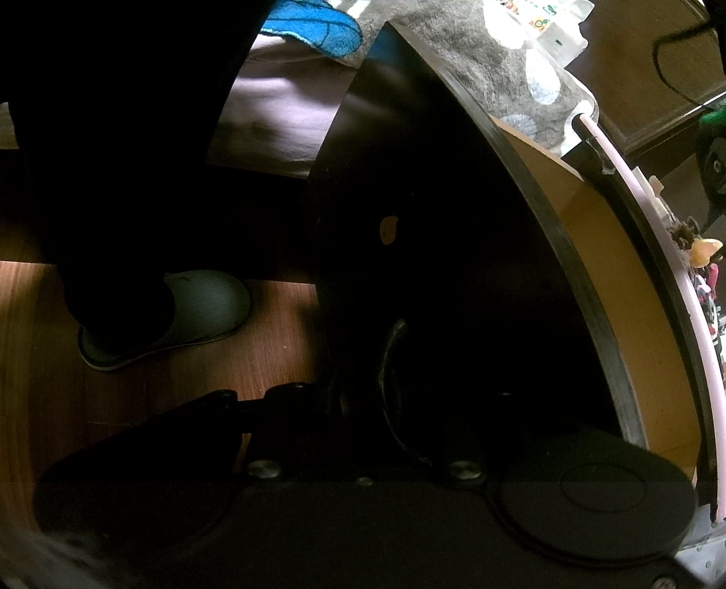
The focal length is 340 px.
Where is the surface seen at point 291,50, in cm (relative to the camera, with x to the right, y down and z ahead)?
(-5.8, -18.9, 20.4)

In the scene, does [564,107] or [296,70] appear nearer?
[296,70]

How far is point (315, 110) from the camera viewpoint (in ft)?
0.84

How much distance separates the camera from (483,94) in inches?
11.84

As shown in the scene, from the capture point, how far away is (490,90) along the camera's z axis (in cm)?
30.0

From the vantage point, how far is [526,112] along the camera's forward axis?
0.34m

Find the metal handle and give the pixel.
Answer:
(384, 371)

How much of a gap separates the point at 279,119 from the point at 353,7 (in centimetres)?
11.6

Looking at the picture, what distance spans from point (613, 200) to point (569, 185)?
0.163 ft

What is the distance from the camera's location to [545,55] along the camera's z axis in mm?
289

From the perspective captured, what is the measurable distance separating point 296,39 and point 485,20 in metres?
0.19

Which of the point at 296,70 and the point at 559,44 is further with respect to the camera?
the point at 559,44

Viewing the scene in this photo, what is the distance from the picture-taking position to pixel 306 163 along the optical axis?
28.9cm

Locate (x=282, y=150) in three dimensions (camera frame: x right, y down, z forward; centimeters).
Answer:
(-7.4, -12.9, 27.2)

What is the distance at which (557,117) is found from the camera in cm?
35.3

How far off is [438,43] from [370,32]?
76mm

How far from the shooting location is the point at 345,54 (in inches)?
8.32
